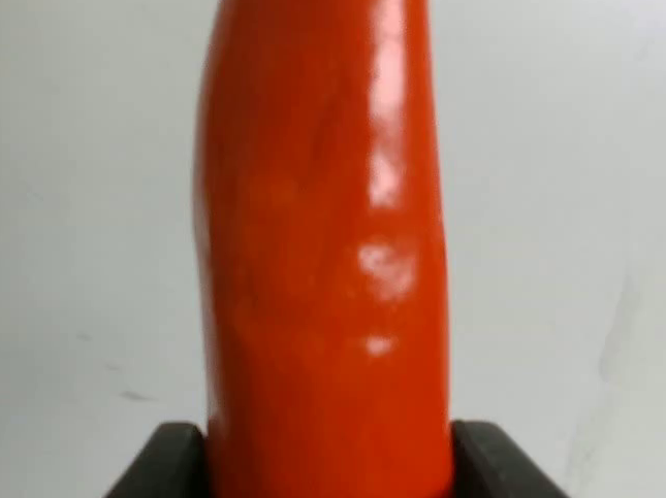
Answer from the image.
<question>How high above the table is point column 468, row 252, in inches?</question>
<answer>roughly 0 inches</answer>
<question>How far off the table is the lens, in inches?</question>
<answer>roughly 6 inches</answer>
